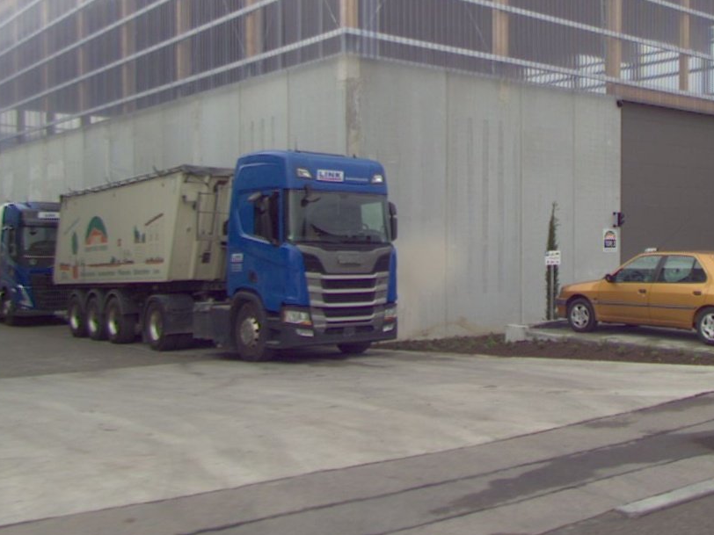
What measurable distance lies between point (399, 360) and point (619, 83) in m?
12.8

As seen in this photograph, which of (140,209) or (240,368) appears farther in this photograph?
(140,209)

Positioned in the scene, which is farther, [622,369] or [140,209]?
[140,209]

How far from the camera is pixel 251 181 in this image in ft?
51.5

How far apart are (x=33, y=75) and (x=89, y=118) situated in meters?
5.64

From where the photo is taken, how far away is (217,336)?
1656cm

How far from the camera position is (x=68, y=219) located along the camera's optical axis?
2328cm

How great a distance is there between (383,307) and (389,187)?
2115mm

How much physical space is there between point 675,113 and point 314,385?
1849 centimetres

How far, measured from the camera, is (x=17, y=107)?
38456 mm

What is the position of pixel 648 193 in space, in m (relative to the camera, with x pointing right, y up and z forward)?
(8.47, 2.06, 24.52)

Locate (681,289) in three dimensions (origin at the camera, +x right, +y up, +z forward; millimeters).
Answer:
(5000, -331, 12966)

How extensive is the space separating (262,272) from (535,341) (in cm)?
480

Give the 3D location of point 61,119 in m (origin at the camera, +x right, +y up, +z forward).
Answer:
(-10.70, 5.25, 33.34)

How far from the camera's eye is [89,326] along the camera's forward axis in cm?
2229

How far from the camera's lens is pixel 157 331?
62.8 ft

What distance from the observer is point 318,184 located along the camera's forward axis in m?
15.1

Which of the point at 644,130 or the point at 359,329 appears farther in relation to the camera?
the point at 644,130

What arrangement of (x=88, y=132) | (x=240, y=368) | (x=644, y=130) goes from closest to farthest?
(x=240, y=368) → (x=644, y=130) → (x=88, y=132)

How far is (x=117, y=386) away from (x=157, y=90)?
15437 mm

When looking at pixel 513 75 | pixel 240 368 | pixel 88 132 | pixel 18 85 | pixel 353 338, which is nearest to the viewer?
pixel 240 368

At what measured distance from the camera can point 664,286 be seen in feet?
43.5

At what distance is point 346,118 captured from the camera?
1824cm
